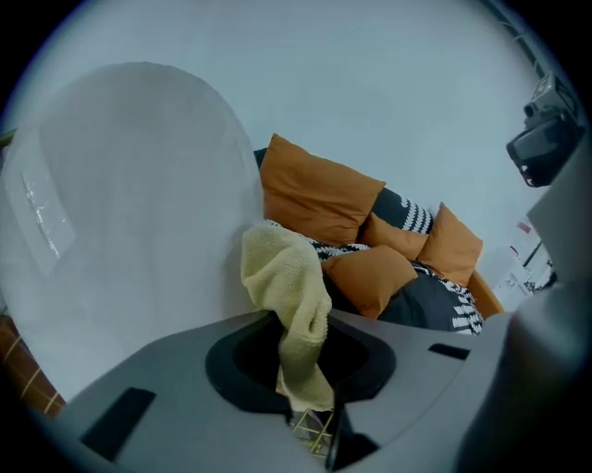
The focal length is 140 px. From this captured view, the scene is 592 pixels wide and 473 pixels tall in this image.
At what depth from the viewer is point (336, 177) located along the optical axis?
0.51 meters

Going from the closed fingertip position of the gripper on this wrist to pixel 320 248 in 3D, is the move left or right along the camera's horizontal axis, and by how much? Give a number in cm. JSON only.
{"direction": "right", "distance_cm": 8.5}

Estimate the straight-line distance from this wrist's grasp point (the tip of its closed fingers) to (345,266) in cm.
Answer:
24.6

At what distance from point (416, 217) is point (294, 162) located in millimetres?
721

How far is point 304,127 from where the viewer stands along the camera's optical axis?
1.897 feet

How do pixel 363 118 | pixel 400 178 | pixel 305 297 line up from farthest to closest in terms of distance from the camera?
1. pixel 400 178
2. pixel 363 118
3. pixel 305 297

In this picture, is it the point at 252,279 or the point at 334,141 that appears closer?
the point at 252,279

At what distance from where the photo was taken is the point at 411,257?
596mm

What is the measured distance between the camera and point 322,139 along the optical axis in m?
0.60

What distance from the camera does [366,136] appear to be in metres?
0.55

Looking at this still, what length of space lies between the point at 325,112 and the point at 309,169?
1.135 ft

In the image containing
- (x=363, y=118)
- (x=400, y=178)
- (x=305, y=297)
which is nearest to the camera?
(x=305, y=297)

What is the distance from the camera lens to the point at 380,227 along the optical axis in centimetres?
57.1

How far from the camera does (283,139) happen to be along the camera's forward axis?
530 millimetres

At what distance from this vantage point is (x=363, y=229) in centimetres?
60.8

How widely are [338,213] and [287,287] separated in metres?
0.51

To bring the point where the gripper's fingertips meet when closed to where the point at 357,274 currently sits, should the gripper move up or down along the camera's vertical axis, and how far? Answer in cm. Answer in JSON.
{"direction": "down", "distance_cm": 3.6}

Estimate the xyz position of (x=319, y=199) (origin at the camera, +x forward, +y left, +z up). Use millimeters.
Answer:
(523, -94, 147)

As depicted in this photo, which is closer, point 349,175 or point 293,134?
point 349,175

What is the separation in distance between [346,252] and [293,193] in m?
0.31

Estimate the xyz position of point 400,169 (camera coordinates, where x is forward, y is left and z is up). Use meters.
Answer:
(0.602, -0.562, 0.364)

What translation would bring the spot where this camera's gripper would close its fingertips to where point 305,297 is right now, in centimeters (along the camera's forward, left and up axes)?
(-2.9, 0.2, 1.7)

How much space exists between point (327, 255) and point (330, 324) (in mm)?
430

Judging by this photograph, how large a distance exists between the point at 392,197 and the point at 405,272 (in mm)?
441

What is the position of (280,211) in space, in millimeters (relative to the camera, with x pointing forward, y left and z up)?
(541, 57, 103)

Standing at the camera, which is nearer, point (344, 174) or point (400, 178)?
point (344, 174)

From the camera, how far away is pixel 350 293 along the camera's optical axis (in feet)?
0.98
